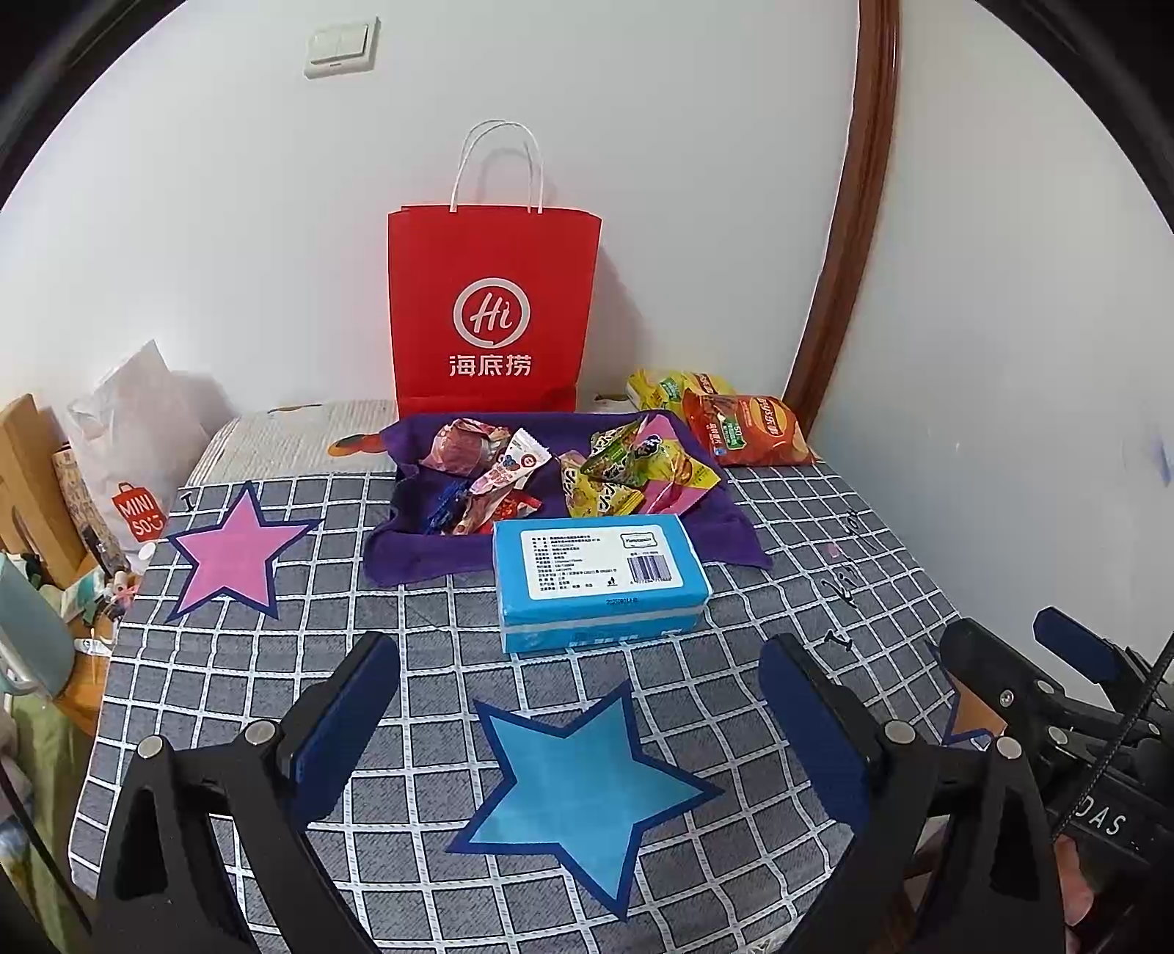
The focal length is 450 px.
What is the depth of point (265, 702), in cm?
24.9
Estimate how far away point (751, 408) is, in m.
0.568
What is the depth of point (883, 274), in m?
0.554
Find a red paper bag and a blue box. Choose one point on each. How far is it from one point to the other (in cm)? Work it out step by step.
Red paper bag: pixel (491, 286), depth ≈ 43.4 cm
Blue box: pixel (585, 581), depth ≈ 31.7 cm
Gap in the image plane ≈ 30.5 cm
Depth gap = 43.4 - 31.7 = 11.7 cm
Distance = sqrt(gap in the image plane^2 + depth gap^2) = sqrt(30.5^2 + 11.7^2) = 32.7 cm
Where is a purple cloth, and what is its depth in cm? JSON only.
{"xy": [397, 555], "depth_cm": 35.3}
